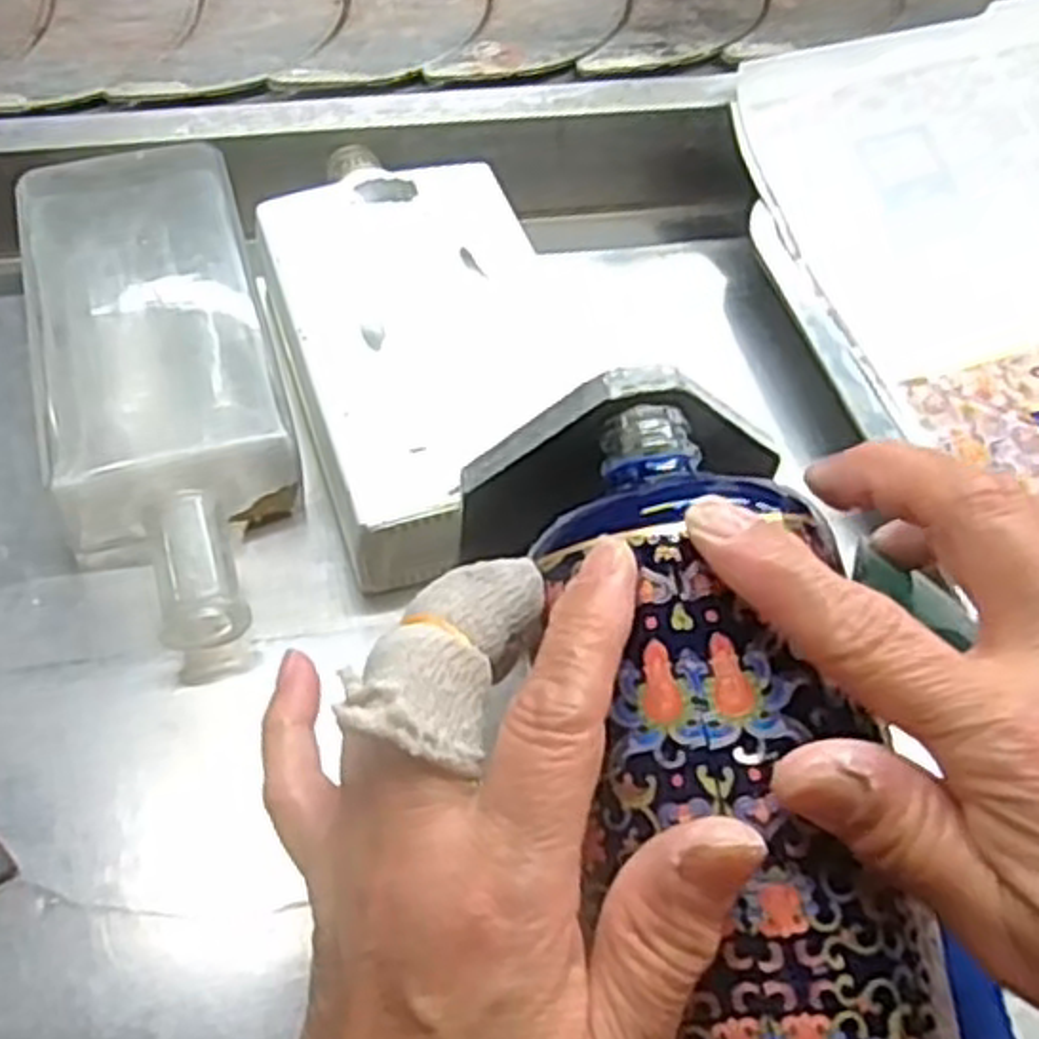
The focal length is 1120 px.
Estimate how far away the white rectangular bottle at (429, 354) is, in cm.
44.6
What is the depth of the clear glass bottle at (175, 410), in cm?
43.3
